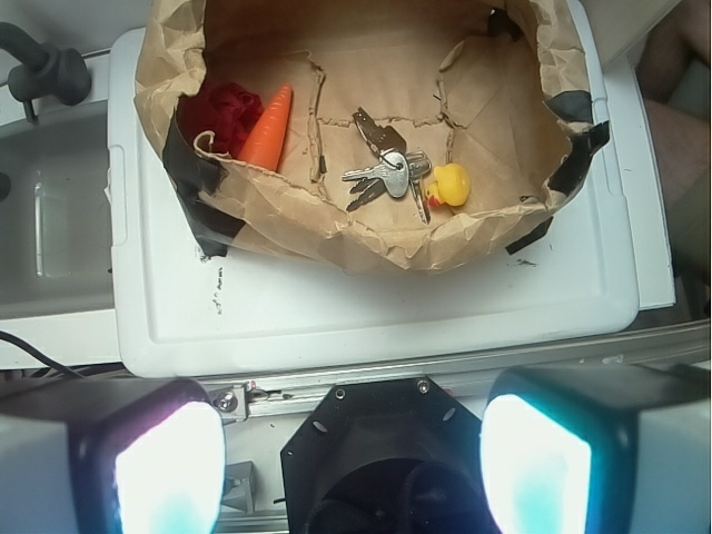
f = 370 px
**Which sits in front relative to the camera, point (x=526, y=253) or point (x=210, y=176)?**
point (x=210, y=176)

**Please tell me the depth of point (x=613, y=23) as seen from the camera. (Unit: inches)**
about 10.1 inches

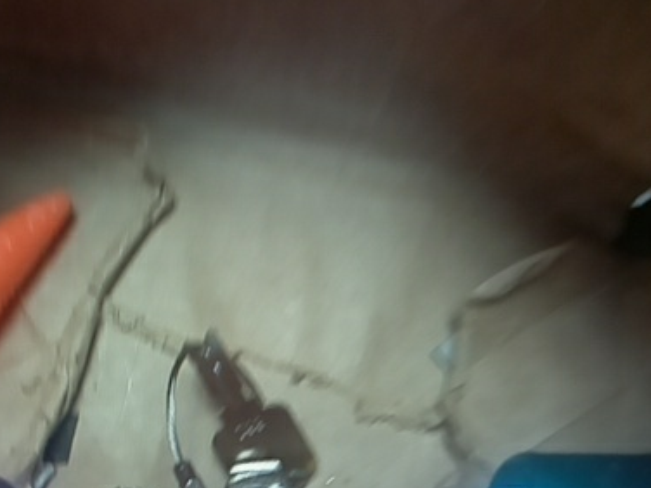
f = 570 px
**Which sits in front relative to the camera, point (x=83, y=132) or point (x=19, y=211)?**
point (x=19, y=211)

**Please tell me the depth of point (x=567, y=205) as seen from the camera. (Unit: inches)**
about 7.4 inches

